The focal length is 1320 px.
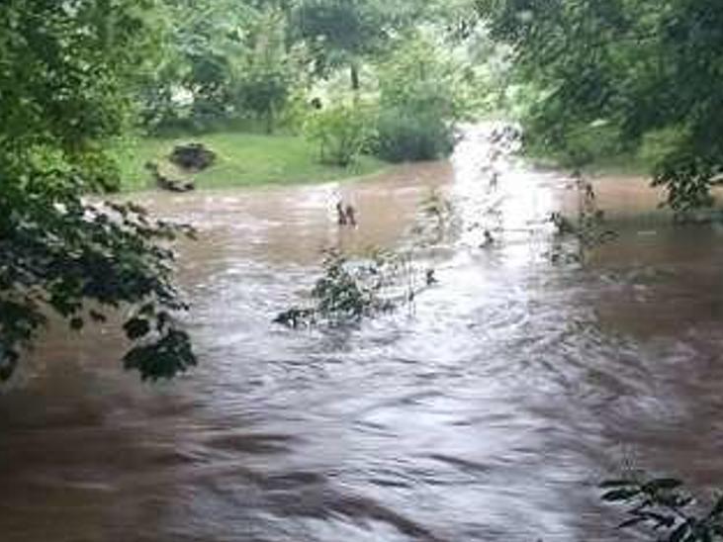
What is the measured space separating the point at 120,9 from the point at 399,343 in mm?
3533

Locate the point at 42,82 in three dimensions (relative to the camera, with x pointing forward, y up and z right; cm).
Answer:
(785, 110, -186)

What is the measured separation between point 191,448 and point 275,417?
0.86 metres

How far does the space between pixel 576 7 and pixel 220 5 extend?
2329 centimetres

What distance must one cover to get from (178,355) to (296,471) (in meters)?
0.92

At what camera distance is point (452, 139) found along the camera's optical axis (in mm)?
35384

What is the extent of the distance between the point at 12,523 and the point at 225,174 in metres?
23.8

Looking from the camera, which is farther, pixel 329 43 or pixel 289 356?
pixel 329 43

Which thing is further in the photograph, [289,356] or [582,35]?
[582,35]

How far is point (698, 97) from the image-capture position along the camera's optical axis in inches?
397

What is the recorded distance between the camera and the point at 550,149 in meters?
15.9

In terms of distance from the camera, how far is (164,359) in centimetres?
703

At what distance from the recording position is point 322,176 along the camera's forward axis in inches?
1213

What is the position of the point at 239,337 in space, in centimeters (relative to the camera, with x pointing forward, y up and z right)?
(1148, -58, -105)

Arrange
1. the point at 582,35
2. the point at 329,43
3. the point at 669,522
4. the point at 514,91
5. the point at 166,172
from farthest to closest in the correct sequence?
the point at 329,43, the point at 166,172, the point at 514,91, the point at 582,35, the point at 669,522

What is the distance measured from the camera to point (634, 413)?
821 centimetres

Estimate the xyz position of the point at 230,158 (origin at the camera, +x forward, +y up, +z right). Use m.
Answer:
(31.37, 2.65, -3.07)

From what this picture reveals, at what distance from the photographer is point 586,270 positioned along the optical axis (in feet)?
47.3

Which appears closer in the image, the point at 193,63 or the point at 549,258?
the point at 549,258

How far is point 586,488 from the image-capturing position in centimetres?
670

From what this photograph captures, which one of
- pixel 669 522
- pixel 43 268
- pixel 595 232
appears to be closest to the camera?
pixel 669 522

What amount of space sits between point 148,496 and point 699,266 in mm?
8728

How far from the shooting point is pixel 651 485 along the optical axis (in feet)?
10.6
